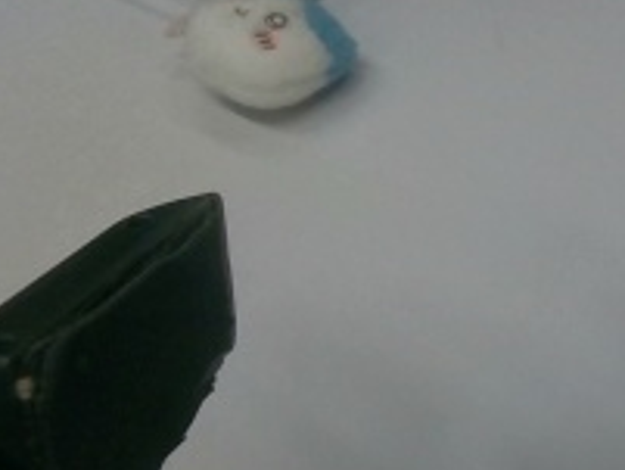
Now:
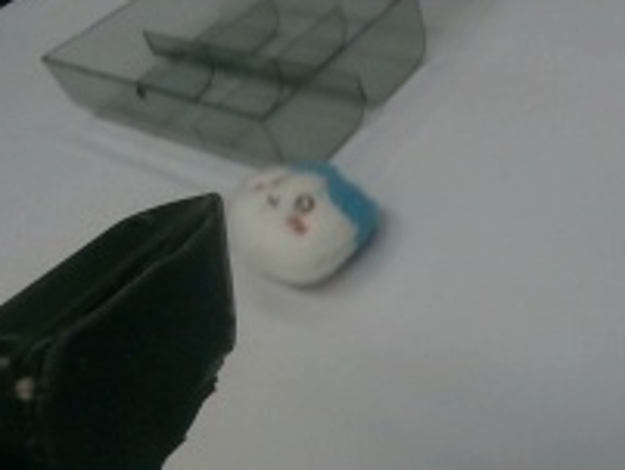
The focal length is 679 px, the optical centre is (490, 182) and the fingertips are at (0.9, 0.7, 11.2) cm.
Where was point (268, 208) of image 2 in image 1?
[234, 18]
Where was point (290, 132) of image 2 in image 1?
out of view
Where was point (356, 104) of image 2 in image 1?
out of view
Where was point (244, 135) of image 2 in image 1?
out of view
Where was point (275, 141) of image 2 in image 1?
out of view
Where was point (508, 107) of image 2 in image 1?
out of view
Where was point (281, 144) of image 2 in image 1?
out of view
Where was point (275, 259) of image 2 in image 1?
[234, 74]
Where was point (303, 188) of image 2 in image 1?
[277, 5]
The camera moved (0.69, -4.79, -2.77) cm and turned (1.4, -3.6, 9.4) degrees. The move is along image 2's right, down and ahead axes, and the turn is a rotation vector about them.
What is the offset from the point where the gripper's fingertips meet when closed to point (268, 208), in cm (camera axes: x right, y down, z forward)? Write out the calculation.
In image 1: (234, 18)
Lens distortion: small
Corrected for the turn = (234, 18) rotated by (-1.4, 3.6, -9.4) degrees = (261, 78)
Disparity in y = 78 − 208 = -130 px
Pixels from centre = 78 − 182 = -104 px
Depth = (focal length × move down − pixels from centre × move ahead) / disparity = (679 × (-4.79) − (-104) × (-2.77)) / (-130) = (-3252.41 − 288.08) / (-130) = -3540.49 / (-130) = 27.2 cm
Right of the camera = (x − centre x) × depth / focal length = (268 − 490) × 27.2 / 679 = -8.9 cm
Down from the camera = (y − centre y) × depth / focal length = (208 − 182) × 27.2 / 679 = 1.0 cm
Offset = (right, down, depth) − fingertips = (-8.9, 1.0, 27.2) − (0.9, 0.7, 11.2) = (-9.8, 0.3, 16.0) cm
Between the fingers? no
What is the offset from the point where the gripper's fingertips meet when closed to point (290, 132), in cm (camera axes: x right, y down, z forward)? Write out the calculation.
In image 1: out of view, so can't triangulate
Estimated depth ≈ 31.4 cm
Right of the camera = (x − centre x) × depth / focal length = (290 − 490) × 31.4 / 679 = -9.2 cm
Down from the camera = (y − centre y) × depth / focal length = (132 − 182) × 31.4 / 679 = -2.3 cm
Offset = (right, down, depth) − fingertips = (-9.2, -2.3, 31.4) − (0.9, 0.7, 11.2) = (-10.1, -3.0, 20.2) cm
Between the fingers? no
